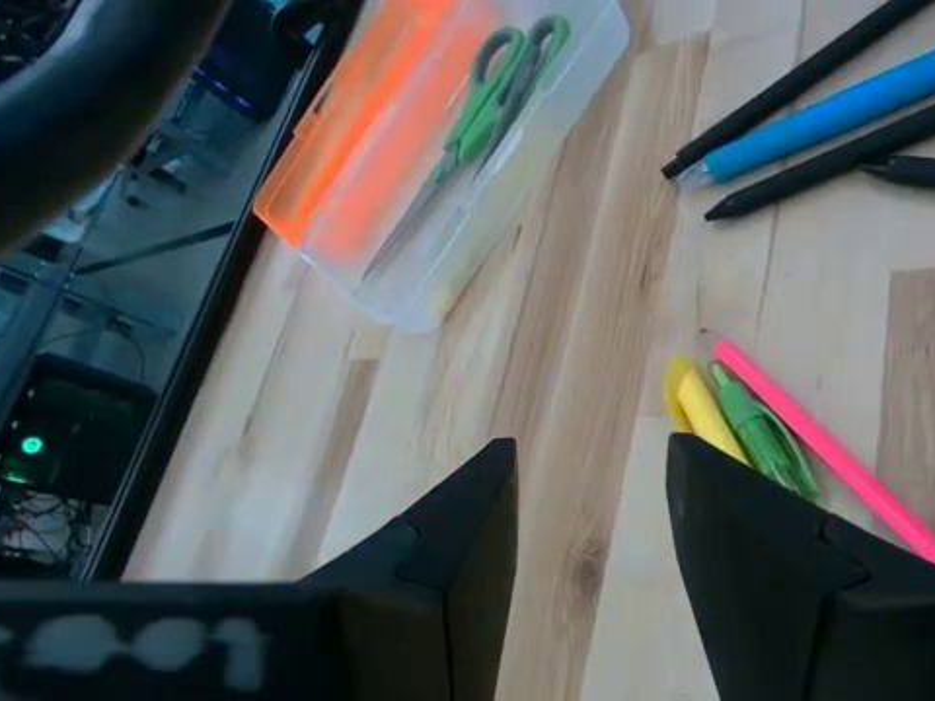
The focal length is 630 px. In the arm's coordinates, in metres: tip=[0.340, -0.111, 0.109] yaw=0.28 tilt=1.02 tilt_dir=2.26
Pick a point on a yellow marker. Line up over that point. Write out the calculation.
Yellow marker: pixel (704, 405)
Spot straight below the gripper: (598, 467)
Offset right in the picture ≈ -0.013 m (as if seen from straight overhead; perspective puts the point's pixel right of the landing spot)
Offset up in the picture ≈ 0.062 m
Picture right, in the arm's axes = (cos(yaw), sin(yaw)) = (cos(0.28), sin(0.28)) = (0.961, 0.276)
Picture up, in the arm's axes = (-sin(yaw), cos(yaw)) = (-0.276, 0.961)
Move = offset right · picture right + offset up · picture up = -0.013 · (0.961, 0.276) + 0.062 · (-0.276, 0.961) = (-0.030, 0.056) m
New position = tip + move = (0.340, -0.111) + (-0.030, 0.056) = (0.310, -0.055) m
Distance to move = √((-0.030)² + 0.056²) = 0.064 m
Already lined up (within 0.02 m)? 0.064 ≥ 0.02, so no
